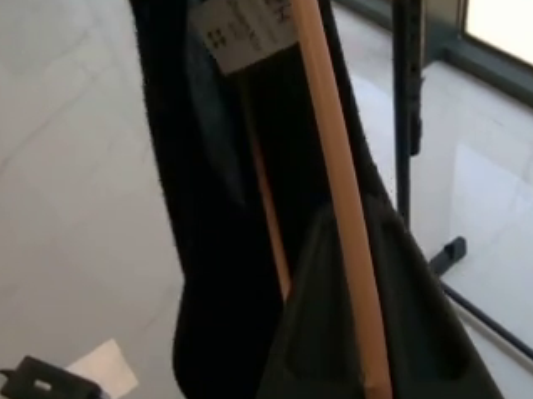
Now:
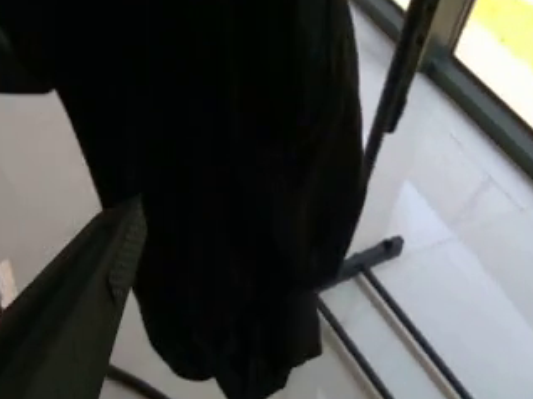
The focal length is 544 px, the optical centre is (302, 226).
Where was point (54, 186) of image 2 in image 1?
[127, 281]
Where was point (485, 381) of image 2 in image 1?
out of view
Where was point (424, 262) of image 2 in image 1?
[495, 252]
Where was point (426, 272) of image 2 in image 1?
[500, 261]
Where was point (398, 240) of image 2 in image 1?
[459, 241]
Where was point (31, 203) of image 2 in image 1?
[112, 304]
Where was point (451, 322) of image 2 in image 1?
out of view
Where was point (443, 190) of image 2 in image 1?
[492, 173]
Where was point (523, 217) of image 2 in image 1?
out of view
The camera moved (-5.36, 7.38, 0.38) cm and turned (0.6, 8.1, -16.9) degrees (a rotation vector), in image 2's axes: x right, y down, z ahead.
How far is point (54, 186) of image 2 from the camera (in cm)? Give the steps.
In image 1: (127, 281)
Lens distortion: small
Corrected for the turn = (127, 281) rotated by (-0.6, -8.1, 16.9) degrees = (28, 222)
Shift in y = 222 - 186 = 36 px
Pixels from centre = 222 - 226 = -4 px
Depth = (focal length * move down - pixels from centre * move ahead) / shift = (544 * 7.38 - (-4) * 0.38) / 36 = (4014.72 - (-1.52)) / 36 = 4016.24 / 36 = 111.6 cm
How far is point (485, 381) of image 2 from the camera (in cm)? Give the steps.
In image 1: out of view, so can't triangulate
Depth by eye: about 89.1 cm
